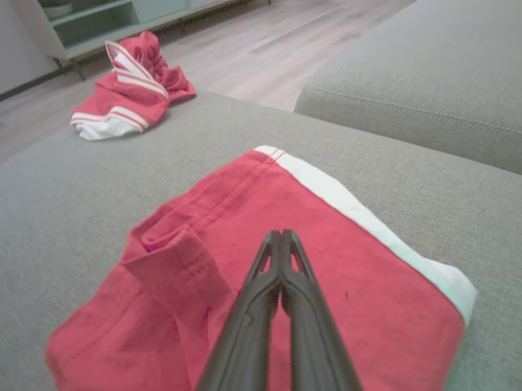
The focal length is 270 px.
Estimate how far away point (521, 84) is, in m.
0.369
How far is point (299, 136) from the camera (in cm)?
30.7
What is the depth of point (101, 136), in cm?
34.5
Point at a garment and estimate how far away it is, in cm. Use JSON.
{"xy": [143, 84], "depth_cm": 35.9}
